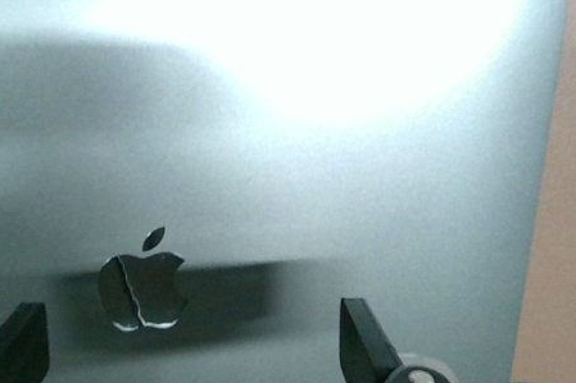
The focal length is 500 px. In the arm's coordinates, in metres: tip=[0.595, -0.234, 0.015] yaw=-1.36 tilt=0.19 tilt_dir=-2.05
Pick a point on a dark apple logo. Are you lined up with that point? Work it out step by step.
Dark apple logo: pixel (144, 277)
Going straight down, the gripper lands at: (192, 290)
Offset right in the picture: about -0.017 m
Offset up in the picture: about 0.007 m
Picture right, in the arm's axes = (cos(yaw), sin(yaw)) = (cos(-1.36), sin(-1.36)) = (0.209, -0.978)
Picture up, in the arm's axes = (-sin(yaw), cos(yaw)) = (0.978, 0.209)
Move = offset right * picture right + offset up * picture up = -0.017 * (0.209, -0.978) + 0.007 * (0.978, 0.209) = (0.003, 0.018) m
Target = tip + move = (0.595, -0.234) + (0.003, 0.018) = (0.598, -0.216) m
Length of the move = sqrt(0.003^2 + 0.018^2) = 0.018 m
Lined up (within 0.02 m)? 0.018 < 0.02, so yes
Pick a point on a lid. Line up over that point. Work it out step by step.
Lid: pixel (198, 106)
Going straight down, the gripper lands at: (192, 290)
Offset right in the picture: about 0.004 m
Offset up in the picture: about 0.066 m
Picture right, in the arm's axes = (cos(yaw), sin(yaw)) = (cos(-1.36), sin(-1.36)) = (0.209, -0.978)
Picture up, in the arm's axes = (-sin(yaw), cos(yaw)) = (0.978, 0.209)
Move = offset right * picture right + offset up * picture up = 0.004 * (0.209, -0.978) + 0.066 * (0.978, 0.209) = (0.065, 0.010) m
Target = tip + move = (0.595, -0.234) + (0.065, 0.010) = (0.660, -0.224) m
Length of the move = sqrt(0.065^2 + 0.010^2) = 0.066 m
Lined up before the move (within 0.02 m)? 0.066 >= 0.02, so no
